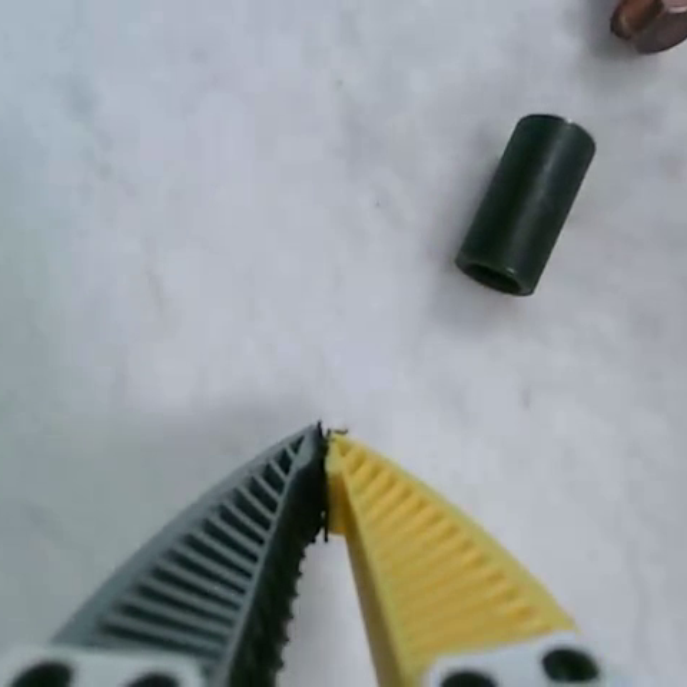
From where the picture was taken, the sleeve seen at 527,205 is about 129 millimeters away.
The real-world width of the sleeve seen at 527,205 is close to 17 millimeters.
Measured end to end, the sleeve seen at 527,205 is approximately 37 millimeters.
